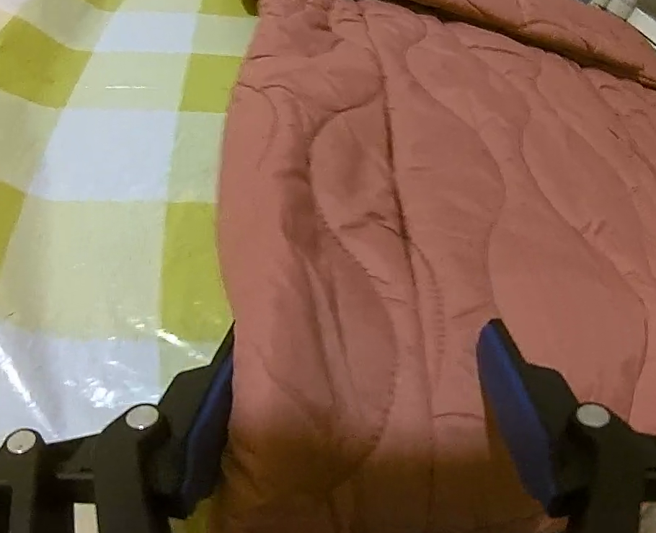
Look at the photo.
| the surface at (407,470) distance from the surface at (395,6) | 28.4 centimeters |
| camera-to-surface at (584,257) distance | 16.5 centimeters |
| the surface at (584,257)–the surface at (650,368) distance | 5.6 centimeters |
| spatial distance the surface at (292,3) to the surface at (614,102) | 26.7 centimeters |
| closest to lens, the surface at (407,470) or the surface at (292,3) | the surface at (407,470) |
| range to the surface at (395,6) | 26.8 centimeters |
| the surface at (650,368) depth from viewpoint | 14.0 centimeters |
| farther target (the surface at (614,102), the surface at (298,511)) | the surface at (614,102) |
